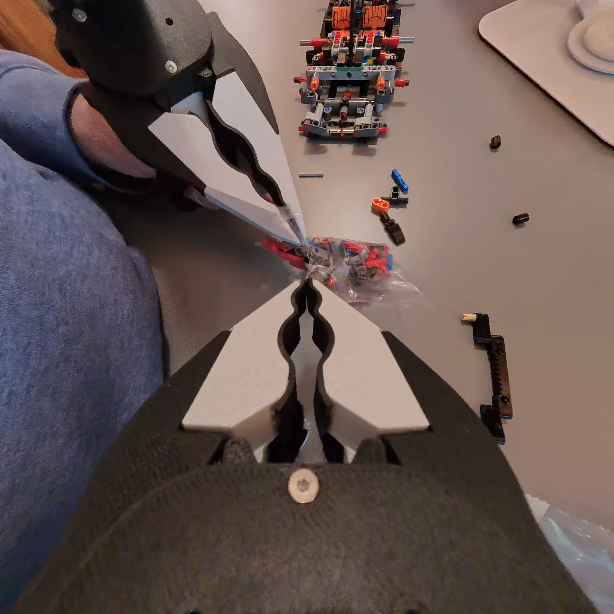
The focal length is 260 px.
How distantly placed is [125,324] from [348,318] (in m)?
0.17

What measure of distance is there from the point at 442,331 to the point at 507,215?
0.12 meters

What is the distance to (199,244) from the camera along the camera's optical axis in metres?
0.24

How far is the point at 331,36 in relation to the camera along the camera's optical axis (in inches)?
10.51

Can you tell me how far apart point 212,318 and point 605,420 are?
0.28 m

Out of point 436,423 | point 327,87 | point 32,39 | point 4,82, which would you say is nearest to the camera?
point 436,423

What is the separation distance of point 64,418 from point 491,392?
26.3 cm

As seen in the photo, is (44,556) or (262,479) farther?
(44,556)

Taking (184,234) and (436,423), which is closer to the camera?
(436,423)

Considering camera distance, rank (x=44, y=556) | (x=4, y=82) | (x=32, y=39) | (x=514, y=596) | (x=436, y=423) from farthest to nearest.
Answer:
(x=32, y=39) → (x=4, y=82) → (x=44, y=556) → (x=436, y=423) → (x=514, y=596)

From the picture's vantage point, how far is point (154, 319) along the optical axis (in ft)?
0.69

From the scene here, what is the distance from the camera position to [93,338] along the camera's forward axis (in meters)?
0.16

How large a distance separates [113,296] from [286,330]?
15.5 cm

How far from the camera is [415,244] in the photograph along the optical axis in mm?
220

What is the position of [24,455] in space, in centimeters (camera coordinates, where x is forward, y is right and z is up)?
(12.5, -13.6, -7.1)

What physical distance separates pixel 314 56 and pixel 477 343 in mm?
329

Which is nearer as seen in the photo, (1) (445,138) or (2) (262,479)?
(2) (262,479)

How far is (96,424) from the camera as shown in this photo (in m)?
0.16

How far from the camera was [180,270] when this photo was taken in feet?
0.78

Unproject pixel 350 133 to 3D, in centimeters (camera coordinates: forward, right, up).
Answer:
(25.6, 4.3, 17.2)

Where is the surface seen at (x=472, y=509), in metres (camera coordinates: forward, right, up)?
(0.047, 0.030, -0.036)

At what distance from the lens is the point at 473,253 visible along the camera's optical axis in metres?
0.21

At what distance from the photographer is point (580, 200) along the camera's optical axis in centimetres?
21.5
